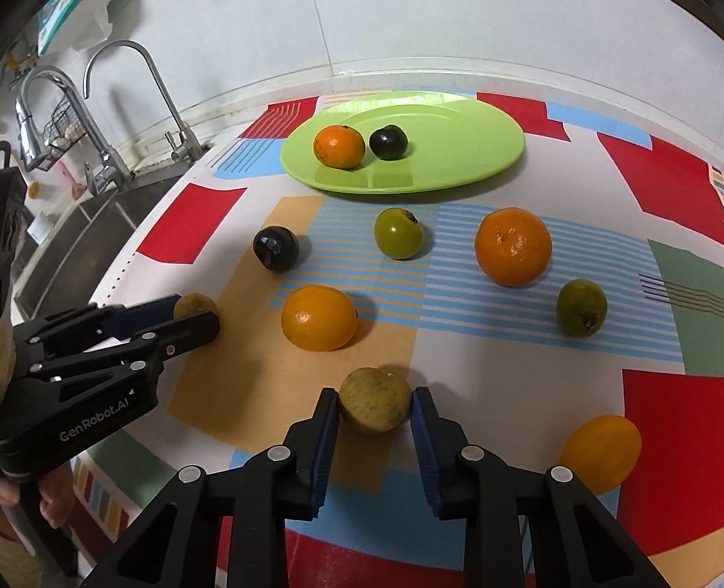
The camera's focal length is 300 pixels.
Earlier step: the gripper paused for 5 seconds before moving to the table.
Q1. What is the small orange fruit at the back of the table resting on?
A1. It is resting on the green plate, next to a dark round fruit.

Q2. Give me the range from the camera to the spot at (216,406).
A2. About 13.8 centimeters

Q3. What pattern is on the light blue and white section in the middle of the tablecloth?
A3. It has horizontal stripes.

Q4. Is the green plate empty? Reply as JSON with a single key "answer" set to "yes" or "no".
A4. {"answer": "no"}

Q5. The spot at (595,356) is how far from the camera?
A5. About 11.5 centimeters

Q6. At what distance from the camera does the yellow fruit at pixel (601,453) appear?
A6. About 6.9 centimeters

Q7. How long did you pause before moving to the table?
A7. I paused for 5 seconds before moving to the table.

